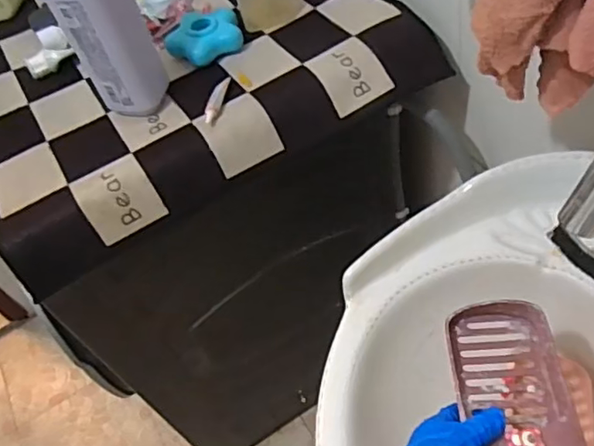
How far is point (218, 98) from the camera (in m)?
0.698
